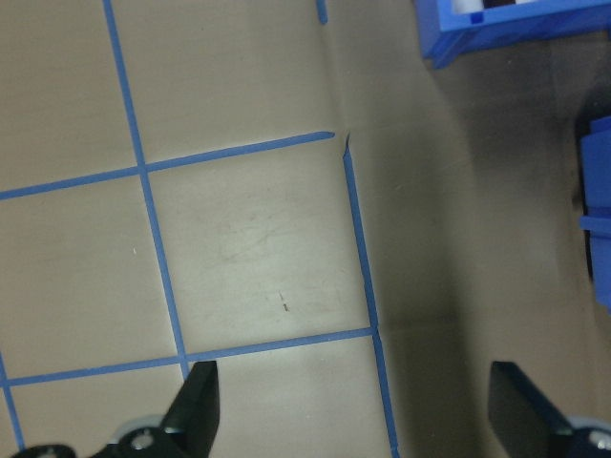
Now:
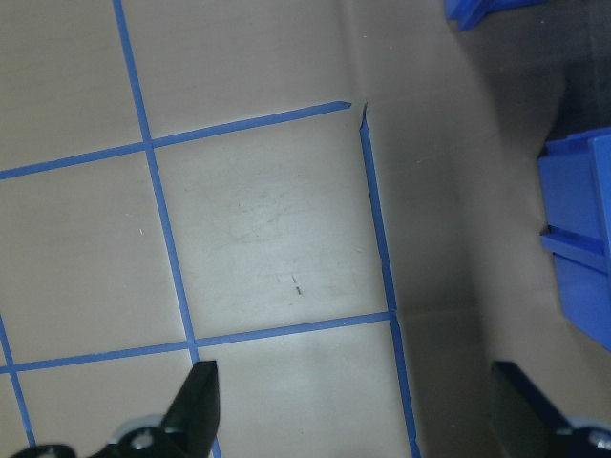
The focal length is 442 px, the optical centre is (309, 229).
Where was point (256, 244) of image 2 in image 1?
[245, 264]
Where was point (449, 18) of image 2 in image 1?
[424, 57]
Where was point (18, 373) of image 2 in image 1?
[11, 388]
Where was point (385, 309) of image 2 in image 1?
[367, 325]
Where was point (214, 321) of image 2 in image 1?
[204, 336]
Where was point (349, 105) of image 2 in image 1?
[333, 135]
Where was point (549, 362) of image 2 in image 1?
hidden
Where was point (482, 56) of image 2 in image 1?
[456, 92]
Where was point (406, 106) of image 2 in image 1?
[386, 136]
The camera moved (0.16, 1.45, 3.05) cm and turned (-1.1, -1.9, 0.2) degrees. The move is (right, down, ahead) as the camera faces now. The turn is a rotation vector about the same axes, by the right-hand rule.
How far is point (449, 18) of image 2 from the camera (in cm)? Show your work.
In image 1: (424, 57)
Lens distortion: small
Corrected for the turn = (424, 57) rotated by (1.1, 1.9, -0.2) degrees = (440, 45)
Parallax in y = 45 − 18 = 27 px
Pixels from centre = 45 − 229 = -184 px
Depth = (focal length × move down − pixels from centre × move ahead) ÷ parallax = (442 × 1.45 − (-184) × 3.05) ÷ 27 = (640.9 − (-561.2)) ÷ 27 = 1202.1 ÷ 27 = 44.5 cm
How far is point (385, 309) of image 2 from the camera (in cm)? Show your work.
In image 1: (367, 325)
Lens distortion: small
Corrected for the turn = (367, 325) rotated by (1.1, 1.9, -0.2) degrees = (382, 316)
Parallax in y = 316 − 309 = 7 px, too small to triangulate
Depth ≈ 49.5 cm
